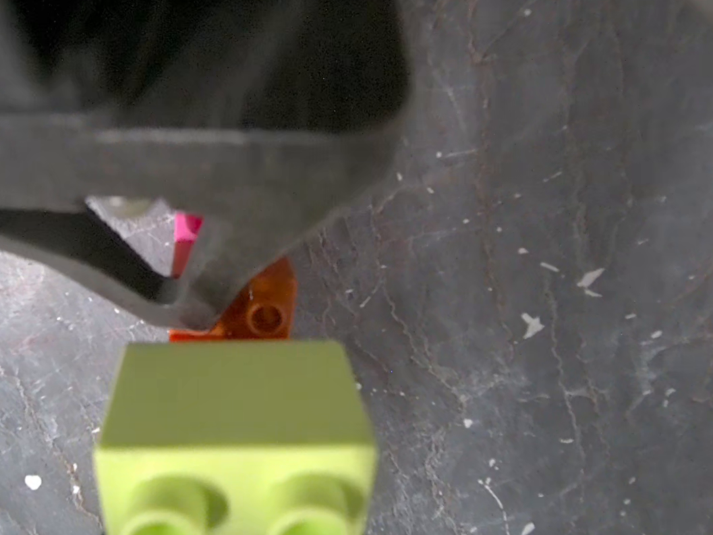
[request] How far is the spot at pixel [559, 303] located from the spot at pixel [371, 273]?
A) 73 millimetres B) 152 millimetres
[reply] A)
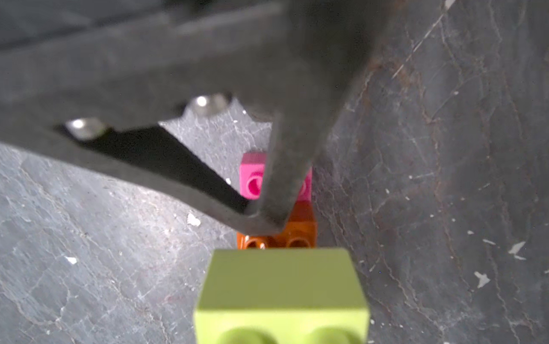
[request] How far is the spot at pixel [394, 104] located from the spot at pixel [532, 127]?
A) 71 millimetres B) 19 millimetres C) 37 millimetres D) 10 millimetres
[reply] A)
